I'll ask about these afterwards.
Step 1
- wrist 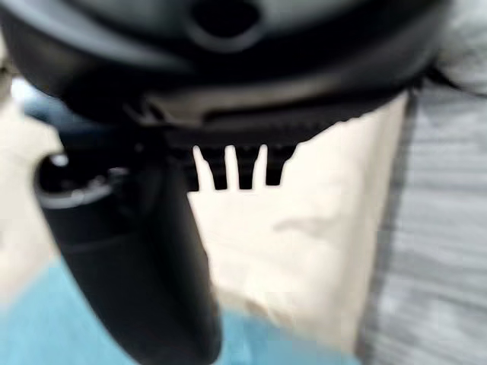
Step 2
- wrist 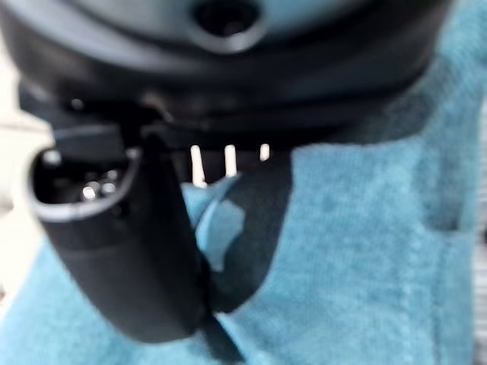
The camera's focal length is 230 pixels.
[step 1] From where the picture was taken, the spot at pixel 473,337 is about 16.2 inches away.
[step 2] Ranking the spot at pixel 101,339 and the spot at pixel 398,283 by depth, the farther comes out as the spot at pixel 101,339.
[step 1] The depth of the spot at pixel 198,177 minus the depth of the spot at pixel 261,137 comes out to 2.1 inches.
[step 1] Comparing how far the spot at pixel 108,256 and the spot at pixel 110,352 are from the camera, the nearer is the spot at pixel 108,256.
